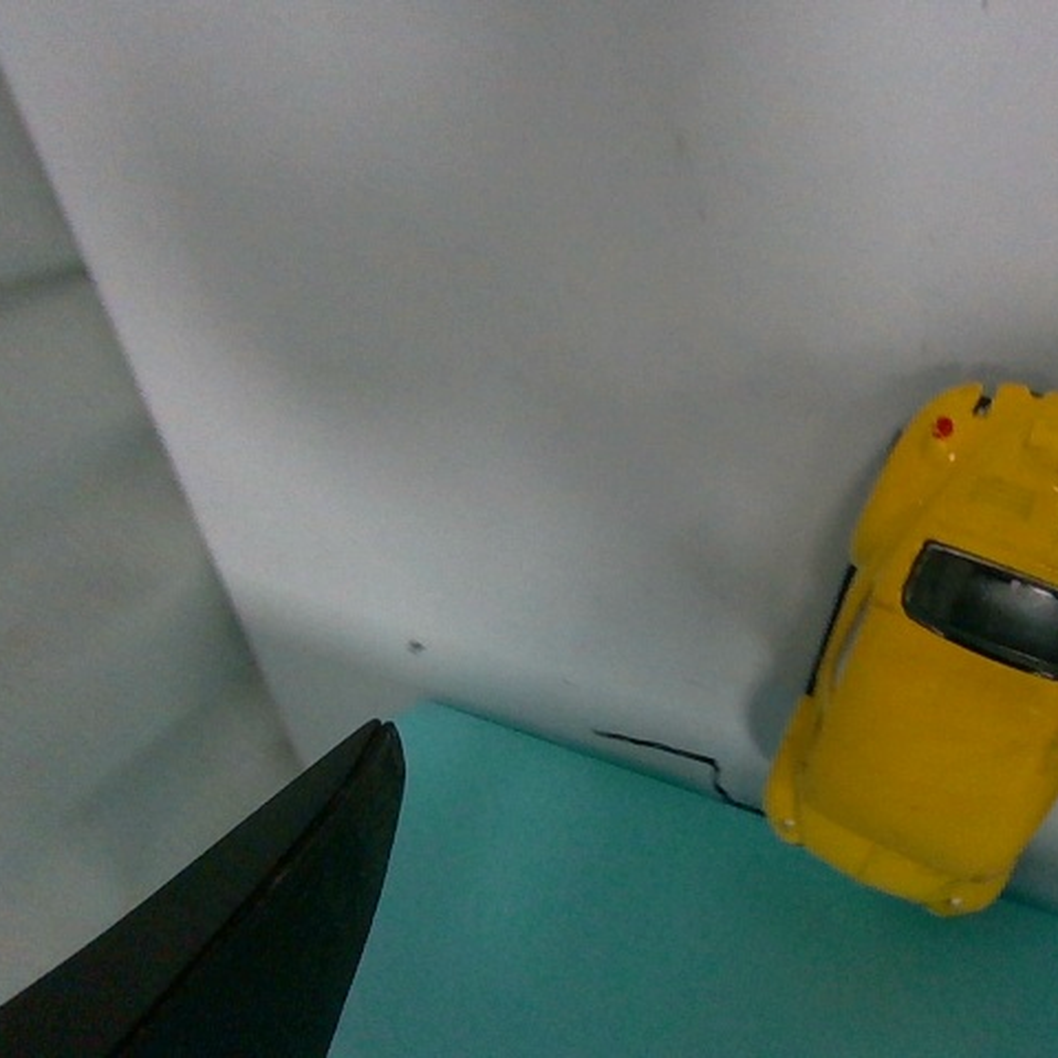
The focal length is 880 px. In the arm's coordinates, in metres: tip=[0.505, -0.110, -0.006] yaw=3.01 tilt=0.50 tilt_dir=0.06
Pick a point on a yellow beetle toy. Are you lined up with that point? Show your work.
Yellow beetle toy: at (995, 651)
Going straight down, the gripper lands at: (839, 569)
Gap right in the picture ≈ 0.024 m
Gap up in the picture ≈ 0.002 m
Picture right, in the arm's axes = (cos(yaw), sin(yaw)) = (cos(3.01), sin(3.01)) = (-0.991, 0.131)
Picture up, in the arm's axes = (-sin(yaw), cos(yaw)) = (-0.131, -0.991)
Move = gap right · picture right + gap up · picture up = 0.024 · (-0.991, 0.131) + 0.002 · (-0.131, -0.991) = (-0.024, 0.001) m
Goal = tip + move = (0.505, -0.110) + (-0.024, 0.001) = (0.481, -0.109) m
Length of the move = √((-0.024)² + 0.001²) = 0.024 m
Lined up (within 0.02 m)? 0.024 ≥ 0.02, so no
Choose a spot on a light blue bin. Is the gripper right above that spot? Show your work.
Light blue bin: at (686, 926)
Going straight down, the gripper lands at: (839, 569)
Gap right in the picture ≈ -0.014 m
Gap up in the picture ≈ -0.087 m
Picture right, in the arm's axes = (cos(yaw), sin(yaw)) = (cos(3.01), sin(3.01)) = (-0.991, 0.131)
Picture up, in the arm's axes = (-sin(yaw), cos(yaw)) = (-0.131, -0.991)
Move = gap right · picture right + gap up · picture up = -0.014 · (-0.991, 0.131) + (-0.087) · (-0.131, -0.991) = (0.025, 0.084) m
Goal = tip + move = (0.505, -0.110) + (0.025, 0.084) = (0.530, -0.026) m
Length of the move = √(0.025² + 0.084²) = 0.088 m
Lined up (within 0.02 m)? 0.088 ≥ 0.02, so no
